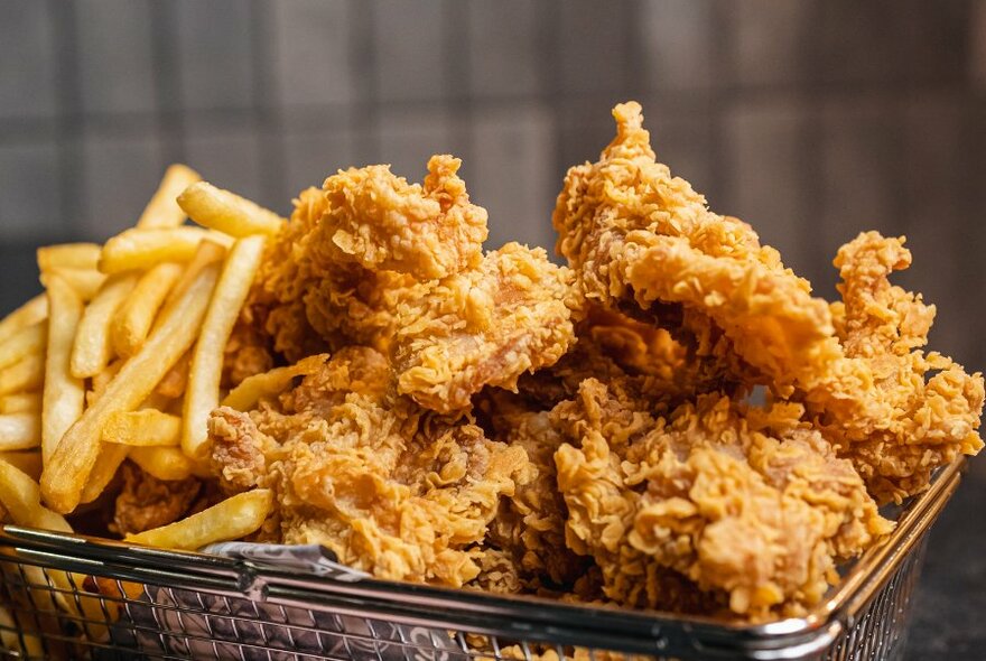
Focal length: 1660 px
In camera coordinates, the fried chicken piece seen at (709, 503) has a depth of 37 cm.
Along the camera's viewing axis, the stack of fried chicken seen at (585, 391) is 43 cm out.
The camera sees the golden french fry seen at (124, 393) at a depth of 46 cm.
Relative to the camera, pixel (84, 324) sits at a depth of 48 cm.
